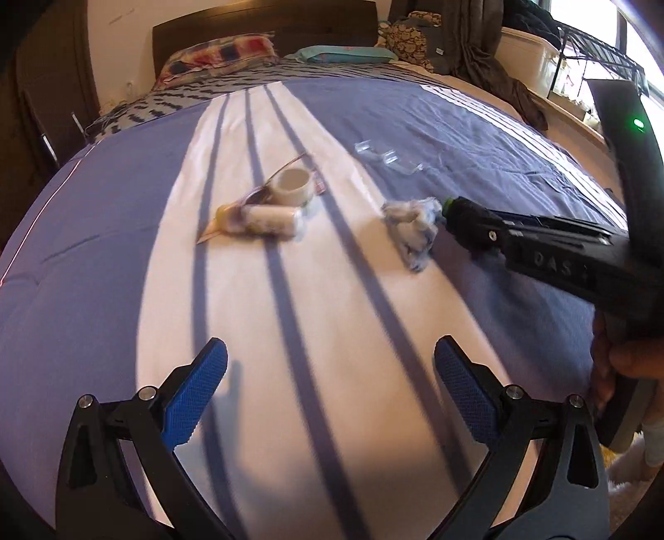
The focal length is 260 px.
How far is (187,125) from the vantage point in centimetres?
38.2

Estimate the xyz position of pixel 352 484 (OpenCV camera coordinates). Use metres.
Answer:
(0.009, 0.094, 0.081)

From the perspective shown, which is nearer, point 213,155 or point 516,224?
point 516,224

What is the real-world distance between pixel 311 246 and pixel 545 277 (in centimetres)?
14.2

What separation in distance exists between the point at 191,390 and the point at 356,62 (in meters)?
1.48

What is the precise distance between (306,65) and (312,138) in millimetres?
1014

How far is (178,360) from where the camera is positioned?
11.7 cm

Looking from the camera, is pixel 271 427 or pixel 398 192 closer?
pixel 271 427

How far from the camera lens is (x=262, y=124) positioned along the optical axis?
336 mm

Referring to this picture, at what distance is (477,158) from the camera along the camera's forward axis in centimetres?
27.5

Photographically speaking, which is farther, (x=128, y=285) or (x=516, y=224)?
(x=128, y=285)

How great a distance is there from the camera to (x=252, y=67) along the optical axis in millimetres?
924

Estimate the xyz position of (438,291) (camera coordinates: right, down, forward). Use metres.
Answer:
(0.064, 0.014, 0.146)

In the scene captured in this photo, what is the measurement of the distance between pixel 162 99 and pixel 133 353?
113.9 cm

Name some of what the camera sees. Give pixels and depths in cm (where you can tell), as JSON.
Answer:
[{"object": "white tube", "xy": [270, 218], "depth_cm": 16.8}, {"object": "small white cup", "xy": [293, 185], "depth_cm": 18.0}, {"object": "rack", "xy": [602, 62]}]

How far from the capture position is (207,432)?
3.69 inches

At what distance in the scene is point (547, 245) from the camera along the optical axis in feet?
0.28

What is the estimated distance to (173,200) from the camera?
21.5 centimetres
